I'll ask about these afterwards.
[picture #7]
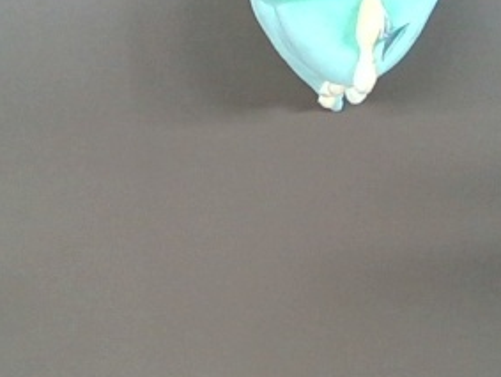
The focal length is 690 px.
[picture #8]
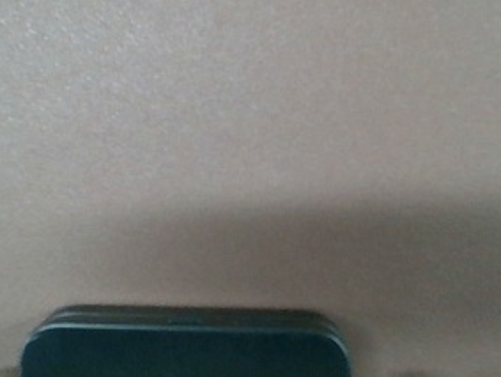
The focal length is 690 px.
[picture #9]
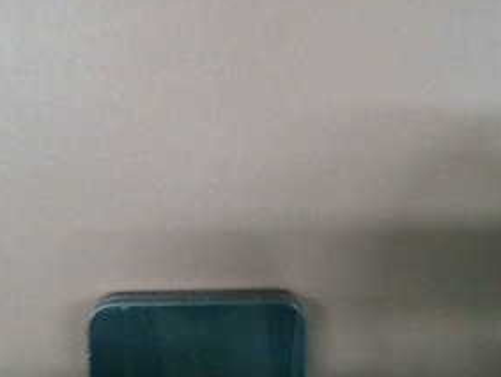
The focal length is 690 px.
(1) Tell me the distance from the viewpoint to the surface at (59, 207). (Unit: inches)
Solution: Roughly 9 inches
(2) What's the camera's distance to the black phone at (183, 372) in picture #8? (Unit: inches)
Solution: Roughly 6 inches
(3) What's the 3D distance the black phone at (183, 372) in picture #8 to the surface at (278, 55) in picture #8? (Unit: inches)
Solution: Roughly 3 inches
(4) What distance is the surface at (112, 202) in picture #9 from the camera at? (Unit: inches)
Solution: Roughly 9 inches
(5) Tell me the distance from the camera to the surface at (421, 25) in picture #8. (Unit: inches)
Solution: Roughly 6 inches
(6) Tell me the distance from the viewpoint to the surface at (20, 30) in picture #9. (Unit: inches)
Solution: Roughly 9 inches
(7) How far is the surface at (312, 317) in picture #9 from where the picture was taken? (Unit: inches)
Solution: Roughly 9 inches
